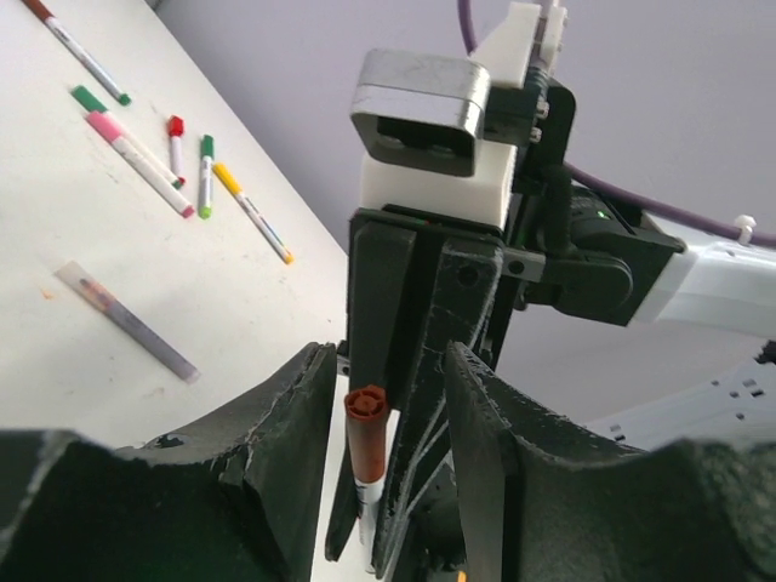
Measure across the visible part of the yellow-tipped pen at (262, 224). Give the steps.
True size: about 14.0 cm
Opposite edges: (215, 164), (292, 261)
Size in the image = sqrt((292 - 215)^2 + (261 - 164)^2) = 124 px
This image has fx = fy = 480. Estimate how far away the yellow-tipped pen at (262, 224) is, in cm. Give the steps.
Distance = focal length * true size / size in the image = 480 * 14.0 / 124 = 54.2 cm
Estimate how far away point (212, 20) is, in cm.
68.4
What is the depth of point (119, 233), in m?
0.384
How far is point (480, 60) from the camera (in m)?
0.146
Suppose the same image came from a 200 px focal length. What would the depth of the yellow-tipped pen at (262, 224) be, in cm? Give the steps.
Distance = focal length * true size / size in the image = 200 * 14.0 / 124 = 22.6 cm
